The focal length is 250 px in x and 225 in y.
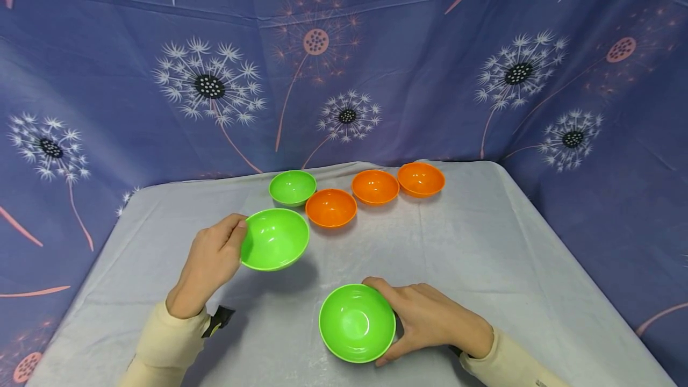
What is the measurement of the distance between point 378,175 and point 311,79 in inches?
11.20

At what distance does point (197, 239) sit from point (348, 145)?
42.4 cm

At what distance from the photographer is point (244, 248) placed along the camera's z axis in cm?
40.0

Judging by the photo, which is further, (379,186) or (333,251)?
(379,186)

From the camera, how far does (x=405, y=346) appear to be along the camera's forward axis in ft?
1.113

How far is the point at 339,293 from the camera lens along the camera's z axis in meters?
0.391

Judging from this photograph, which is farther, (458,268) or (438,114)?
(438,114)

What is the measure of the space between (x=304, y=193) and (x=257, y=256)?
25.2 cm

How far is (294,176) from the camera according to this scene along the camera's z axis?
2.006 ft

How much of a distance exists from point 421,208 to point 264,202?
1.279 feet

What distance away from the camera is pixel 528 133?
26.30 inches

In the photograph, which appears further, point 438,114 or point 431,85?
point 438,114

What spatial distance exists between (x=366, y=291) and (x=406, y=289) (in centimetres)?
6.4

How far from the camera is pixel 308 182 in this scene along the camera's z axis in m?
0.626

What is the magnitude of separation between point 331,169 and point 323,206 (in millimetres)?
150

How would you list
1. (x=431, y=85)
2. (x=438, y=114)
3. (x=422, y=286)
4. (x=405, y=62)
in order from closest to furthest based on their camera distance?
(x=422, y=286) < (x=405, y=62) < (x=431, y=85) < (x=438, y=114)

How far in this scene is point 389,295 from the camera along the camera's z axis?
0.359 m

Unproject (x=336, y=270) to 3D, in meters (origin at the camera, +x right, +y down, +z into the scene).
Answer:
(-0.001, 0.174, 0.511)

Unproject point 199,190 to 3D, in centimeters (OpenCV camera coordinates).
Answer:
(-36.1, -0.9, 65.3)

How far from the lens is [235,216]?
37.6 cm

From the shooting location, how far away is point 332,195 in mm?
583

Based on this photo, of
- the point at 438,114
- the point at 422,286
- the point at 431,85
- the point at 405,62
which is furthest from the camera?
the point at 438,114

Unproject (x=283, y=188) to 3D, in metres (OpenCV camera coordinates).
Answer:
(-0.132, -0.014, 0.608)
